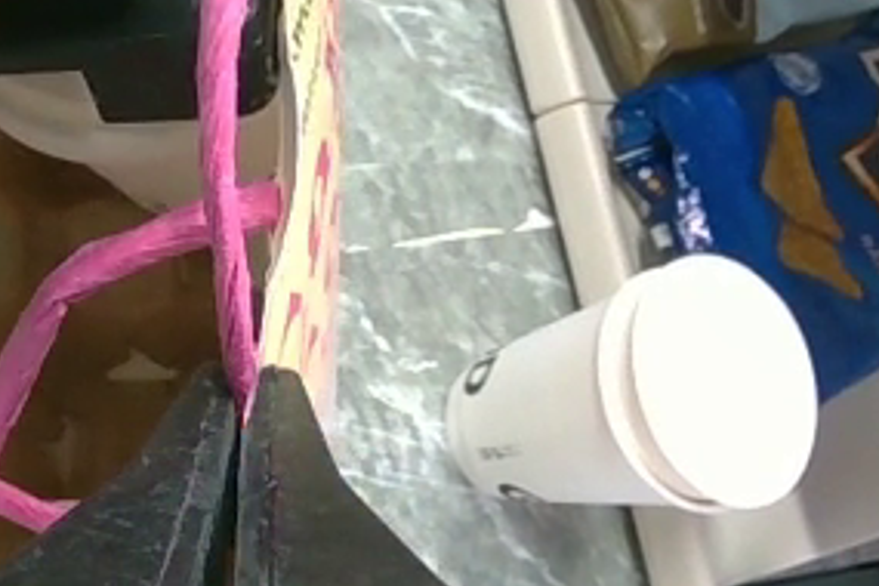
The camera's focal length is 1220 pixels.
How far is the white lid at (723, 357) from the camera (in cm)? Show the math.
Real size ≈ 8.7 cm
Opposite edges: (723, 260), (723, 504)
Apparent size = 504 − 260 = 244 px
Depth = focal length × real size ÷ apparent size = 1220 × 8.7 ÷ 244 = 43.5 cm
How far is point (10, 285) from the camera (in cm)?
34.9
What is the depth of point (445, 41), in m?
0.571
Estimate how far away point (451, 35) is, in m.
0.574
